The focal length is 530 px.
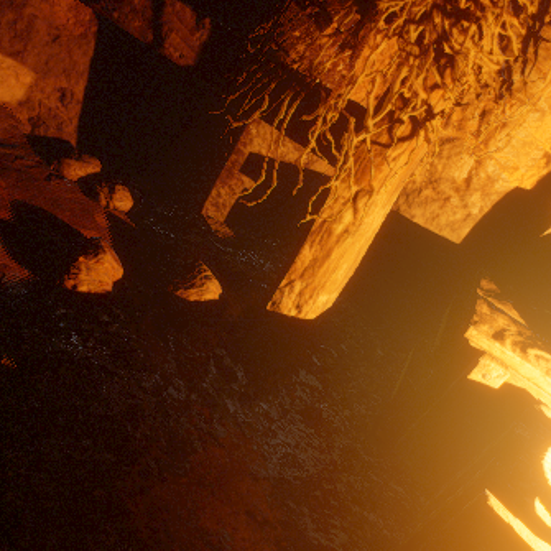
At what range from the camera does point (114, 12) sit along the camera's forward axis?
89.8 inches

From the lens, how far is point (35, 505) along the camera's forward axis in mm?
1274

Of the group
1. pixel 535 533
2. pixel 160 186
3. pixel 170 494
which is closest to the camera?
pixel 535 533

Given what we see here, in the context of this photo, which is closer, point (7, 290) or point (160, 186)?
point (7, 290)

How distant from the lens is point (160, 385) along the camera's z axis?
1811 millimetres

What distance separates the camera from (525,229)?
2.41 metres

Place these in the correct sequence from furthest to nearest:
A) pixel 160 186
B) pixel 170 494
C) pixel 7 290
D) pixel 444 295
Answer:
1. pixel 160 186
2. pixel 444 295
3. pixel 7 290
4. pixel 170 494

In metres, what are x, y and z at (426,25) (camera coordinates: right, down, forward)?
(0.42, -0.71, 1.49)

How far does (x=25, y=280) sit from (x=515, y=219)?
2065mm

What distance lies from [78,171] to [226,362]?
1.27m

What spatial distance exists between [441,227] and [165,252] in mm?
1328

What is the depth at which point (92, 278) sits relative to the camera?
6.44 ft

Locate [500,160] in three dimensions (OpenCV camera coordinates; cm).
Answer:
(94, -50, 231)

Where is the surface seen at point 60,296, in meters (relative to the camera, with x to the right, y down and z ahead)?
(-0.82, 0.08, 1.93)

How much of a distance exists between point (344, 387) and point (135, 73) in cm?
192

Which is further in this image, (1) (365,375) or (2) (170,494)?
(1) (365,375)

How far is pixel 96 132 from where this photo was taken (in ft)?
9.27

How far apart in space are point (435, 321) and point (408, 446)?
0.84 meters

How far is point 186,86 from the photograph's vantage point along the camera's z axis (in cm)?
269

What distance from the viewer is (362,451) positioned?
85.7 inches

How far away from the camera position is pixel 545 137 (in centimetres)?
220

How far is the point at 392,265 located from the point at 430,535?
4.70 ft

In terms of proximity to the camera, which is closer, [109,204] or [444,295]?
[109,204]
